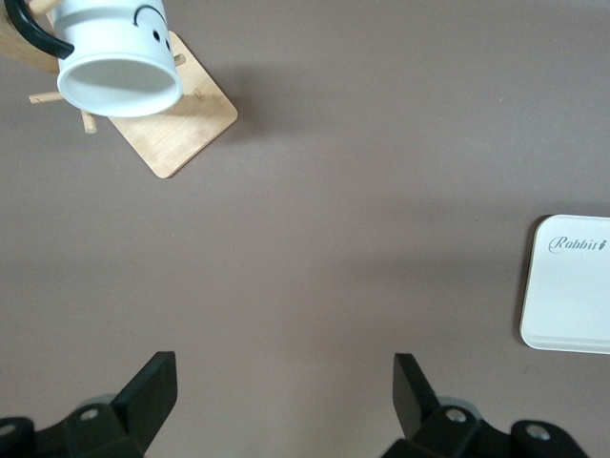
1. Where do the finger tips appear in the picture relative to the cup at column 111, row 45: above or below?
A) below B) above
A)
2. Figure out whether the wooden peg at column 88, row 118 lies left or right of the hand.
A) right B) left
B)
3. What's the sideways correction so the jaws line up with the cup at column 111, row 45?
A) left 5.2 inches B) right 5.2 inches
A)
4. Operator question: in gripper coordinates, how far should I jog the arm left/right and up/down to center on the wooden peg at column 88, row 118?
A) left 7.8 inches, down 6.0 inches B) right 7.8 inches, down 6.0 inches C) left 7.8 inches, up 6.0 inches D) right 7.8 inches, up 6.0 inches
C)
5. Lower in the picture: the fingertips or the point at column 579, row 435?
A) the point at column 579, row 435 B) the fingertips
A)
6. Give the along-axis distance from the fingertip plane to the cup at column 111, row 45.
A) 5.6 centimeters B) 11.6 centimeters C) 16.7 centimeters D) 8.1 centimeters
B)
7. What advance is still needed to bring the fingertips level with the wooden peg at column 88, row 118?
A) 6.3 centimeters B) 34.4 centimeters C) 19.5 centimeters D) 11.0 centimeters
C)
